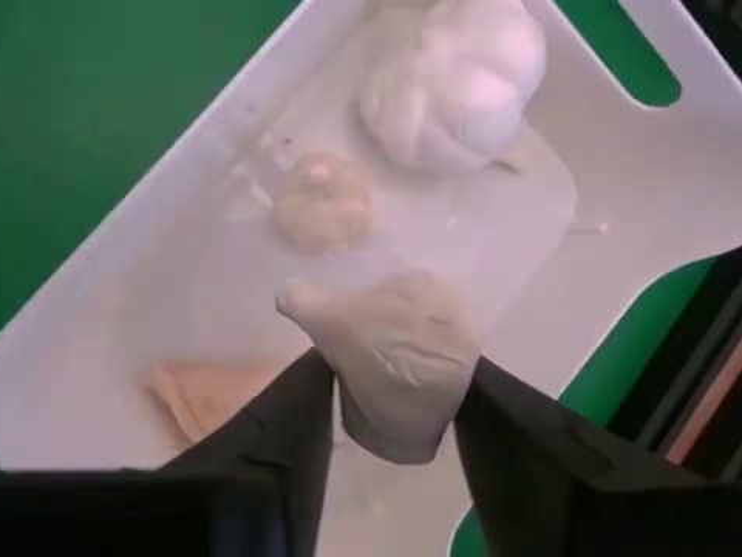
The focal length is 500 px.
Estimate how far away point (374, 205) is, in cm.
19.5
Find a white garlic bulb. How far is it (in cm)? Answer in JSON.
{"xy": [393, 356], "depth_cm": 8.6}
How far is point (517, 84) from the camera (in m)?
0.148
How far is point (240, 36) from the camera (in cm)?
18.1
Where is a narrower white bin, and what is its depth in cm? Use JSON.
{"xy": [657, 170], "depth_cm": 16.9}
